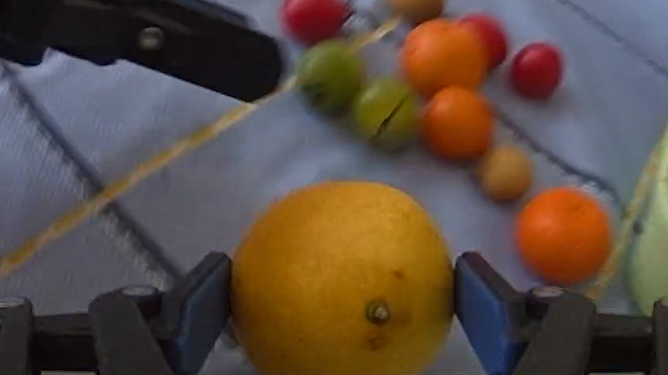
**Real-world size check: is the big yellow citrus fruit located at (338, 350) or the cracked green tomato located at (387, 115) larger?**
The big yellow citrus fruit.

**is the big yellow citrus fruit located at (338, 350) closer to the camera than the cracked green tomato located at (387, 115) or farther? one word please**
Closer.

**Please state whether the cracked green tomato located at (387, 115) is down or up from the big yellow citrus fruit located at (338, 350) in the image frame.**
Up.

